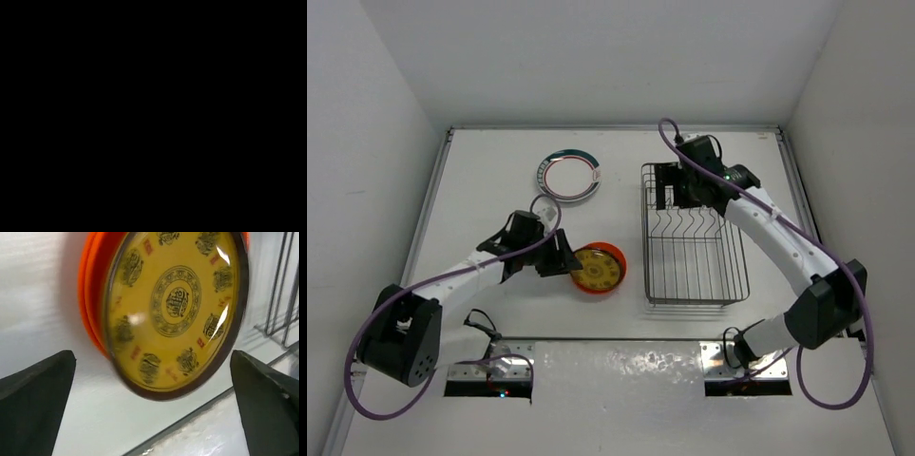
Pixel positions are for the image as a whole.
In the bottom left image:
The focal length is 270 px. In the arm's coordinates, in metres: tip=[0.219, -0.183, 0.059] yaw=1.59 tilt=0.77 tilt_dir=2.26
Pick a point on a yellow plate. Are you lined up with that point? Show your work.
Yellow plate: at (176, 296)
Spot straight below the gripper: (119, 333)
Offset right in the image ≈ 0.052 m
Offset up in the image ≈ 0.014 m
Image right, in the arm's axes = (cos(yaw), sin(yaw)) = (cos(1.59), sin(1.59)) = (-0.019, 1.000)
Image up, in the arm's axes = (-sin(yaw), cos(yaw)) = (-1.000, -0.019)
Move = offset right · image right + offset up · image up = 0.052 · (-0.019, 1.000) + 0.014 · (-1.000, -0.019) = (-0.015, 0.052) m
Goal = tip + move = (0.219, -0.183) + (-0.015, 0.052) = (0.204, -0.131) m
Length of the move = √((-0.015)² + 0.052²) = 0.054 m
Lined up (within 0.02 m)? 0.054 ≥ 0.02, so no
